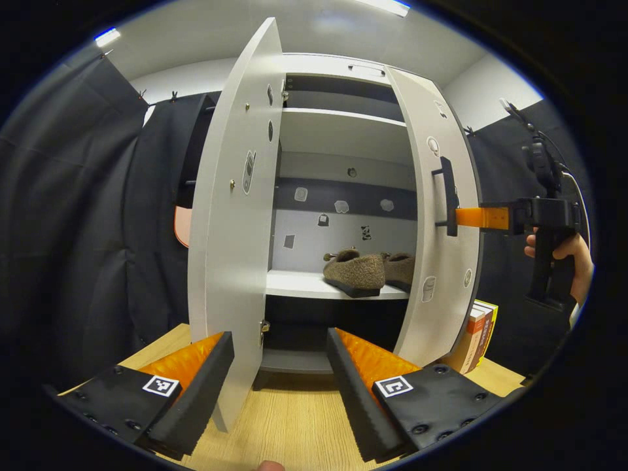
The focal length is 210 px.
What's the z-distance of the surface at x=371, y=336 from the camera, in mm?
From the viewpoint of this photo, the surface at x=371, y=336 is 586 mm away.
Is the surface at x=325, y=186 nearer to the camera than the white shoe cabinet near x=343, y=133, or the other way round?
Comparing how far the white shoe cabinet near x=343, y=133 and the surface at x=325, y=186 are from the camera, the nearer is the white shoe cabinet near x=343, y=133.
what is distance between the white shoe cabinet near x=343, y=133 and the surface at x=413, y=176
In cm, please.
Measured point to point, the white shoe cabinet near x=343, y=133 and the surface at x=413, y=176 are 36.1 cm apart.
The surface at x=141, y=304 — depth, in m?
From the lens, the surface at x=141, y=304 is about 0.726 m away.
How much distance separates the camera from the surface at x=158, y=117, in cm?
The surface at x=158, y=117 has a depth from the camera of 81.4 cm.
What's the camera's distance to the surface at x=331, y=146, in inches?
The z-distance from the camera to the surface at x=331, y=146 is 26.2 in.
